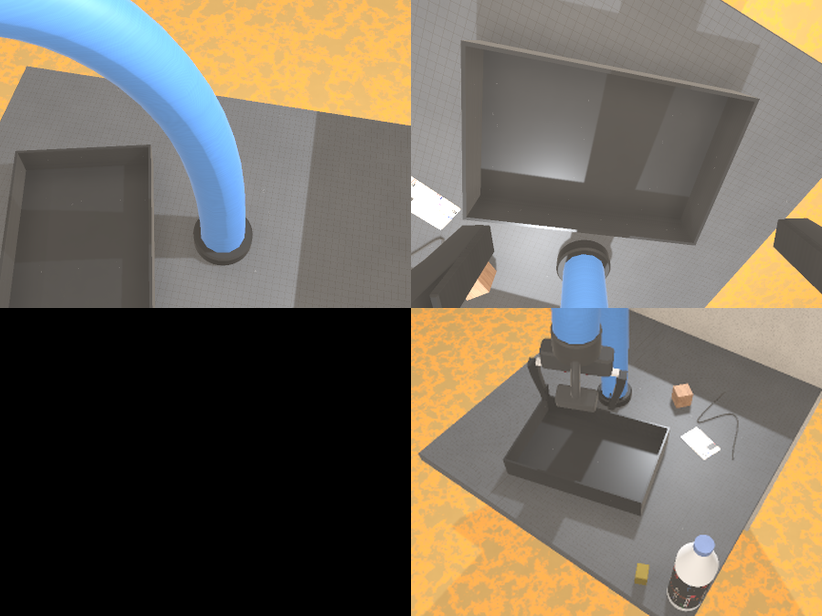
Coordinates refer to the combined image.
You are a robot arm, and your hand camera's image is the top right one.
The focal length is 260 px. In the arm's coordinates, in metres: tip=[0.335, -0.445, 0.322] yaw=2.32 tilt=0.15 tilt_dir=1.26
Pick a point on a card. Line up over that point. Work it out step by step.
Card: pixel (424, 202)
Where the gripper would land: (594, 99)
Offset right in the picture ≈ -0.256 m
Offset up in the picture ≈ -0.137 m
Picture right, in the arm's axes = (cos(yaw), sin(yaw)) = (cos(2.32), sin(2.32)) = (-0.681, 0.732)
Picture up, in the arm's axes = (-sin(yaw), cos(yaw)) = (-0.732, -0.681)
Move = offset right · picture right + offset up · picture up = -0.256 · (-0.681, 0.732) + (-0.137) · (-0.732, -0.681) = (0.275, -0.094) m
Goal = tip + move = (0.335, -0.445) + (0.275, -0.094) = (0.610, -0.539) m
Distance to move = √(0.275² + (-0.094)²) = 0.291 m
Lined up already (within 0.02 m)? 0.291 ≥ 0.02, so no
